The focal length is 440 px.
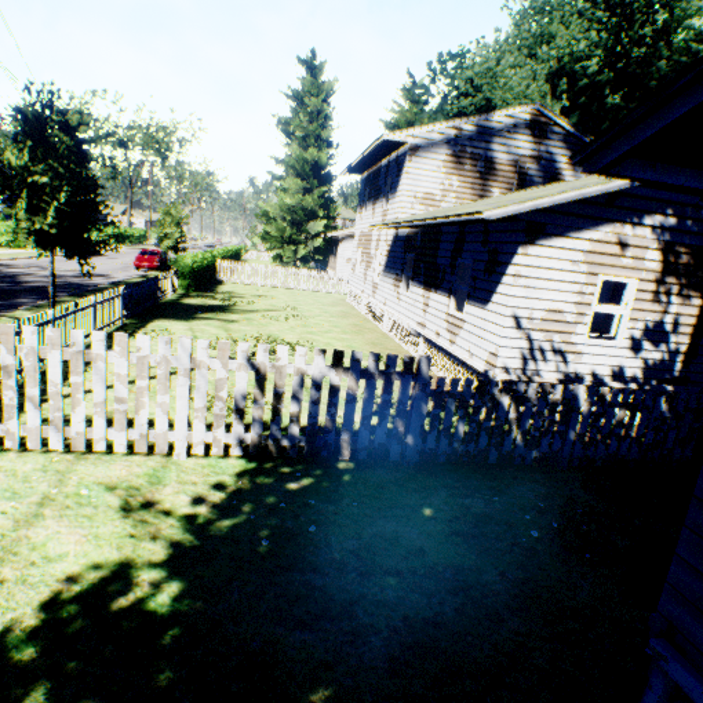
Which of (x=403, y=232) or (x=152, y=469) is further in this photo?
(x=403, y=232)

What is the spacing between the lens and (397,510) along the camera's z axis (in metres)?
6.29

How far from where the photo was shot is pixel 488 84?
3261 cm

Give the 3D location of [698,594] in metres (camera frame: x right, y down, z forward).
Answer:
(2.33, 1.63, 3.00)

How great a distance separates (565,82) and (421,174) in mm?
19457

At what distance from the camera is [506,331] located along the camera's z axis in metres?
9.99

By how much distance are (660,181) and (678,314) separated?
351 inches

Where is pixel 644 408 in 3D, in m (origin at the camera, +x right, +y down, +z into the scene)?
(5.45, 1.06, 8.25)

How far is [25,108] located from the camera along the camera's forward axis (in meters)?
13.0

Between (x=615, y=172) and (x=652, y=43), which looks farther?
(x=652, y=43)

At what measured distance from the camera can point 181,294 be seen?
78.6 ft

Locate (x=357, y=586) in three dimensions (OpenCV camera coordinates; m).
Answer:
(0.07, 2.53, 4.80)

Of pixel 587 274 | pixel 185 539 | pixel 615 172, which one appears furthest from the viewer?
pixel 587 274

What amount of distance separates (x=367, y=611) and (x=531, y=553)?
2.48m

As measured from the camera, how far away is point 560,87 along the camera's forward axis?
3021 centimetres

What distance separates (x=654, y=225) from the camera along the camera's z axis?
9978 millimetres

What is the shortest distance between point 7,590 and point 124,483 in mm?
1984

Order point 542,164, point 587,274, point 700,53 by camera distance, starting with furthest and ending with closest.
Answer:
point 700,53 → point 542,164 → point 587,274

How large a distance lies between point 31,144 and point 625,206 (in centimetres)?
1559

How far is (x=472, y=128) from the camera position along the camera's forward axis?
1845cm

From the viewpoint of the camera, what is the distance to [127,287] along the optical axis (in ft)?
51.6

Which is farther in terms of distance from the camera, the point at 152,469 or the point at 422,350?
the point at 422,350

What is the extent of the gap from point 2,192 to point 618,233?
16.8m
